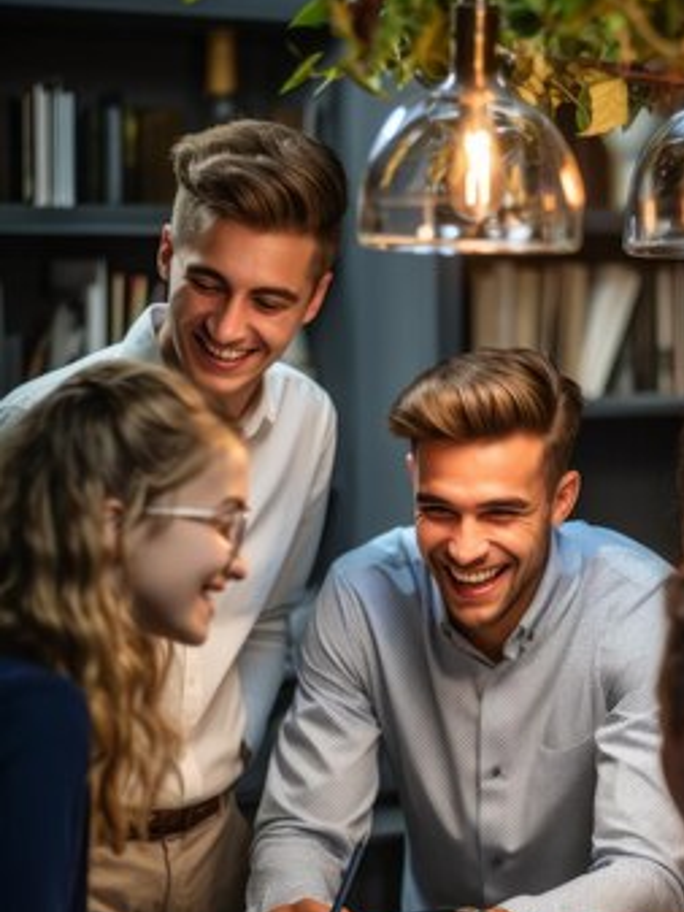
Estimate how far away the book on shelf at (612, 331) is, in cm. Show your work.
Edges: (622, 264), (588, 400)
Physical span ≈ 30.5 cm
Span in the image = √((622 - 588)² + (400 - 264)²) = 140 px
Focal length ≈ 2330 px
Depth = focal length · physical span / span in the image = 2330 · 30.5 / 140 = 507.6 cm
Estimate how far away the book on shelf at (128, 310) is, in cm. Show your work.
Edges: (121, 271), (117, 341)
Physical span ≈ 14.1 cm
Span in the image = √((121 - 117)² + (341 - 271)²) = 70 px
Depth = focal length · physical span / span in the image = 2330 · 14.1 / 70 = 469.3 cm
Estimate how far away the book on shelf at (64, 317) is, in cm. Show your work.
Edges: (71, 257), (61, 368)
Physical span ≈ 22.1 cm
Span in the image = √((71 - 61)² + (368 - 257)²) = 111 px
Depth = focal length · physical span / span in the image = 2330 · 22.1 / 111 = 463.9 cm
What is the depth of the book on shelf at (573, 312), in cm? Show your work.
Edges: (576, 261), (570, 377)
Physical span ≈ 25.2 cm
Span in the image = √((576 - 570)² + (377 - 261)²) = 116 px
Depth = focal length · physical span / span in the image = 2330 · 25.2 / 116 = 506.2 cm
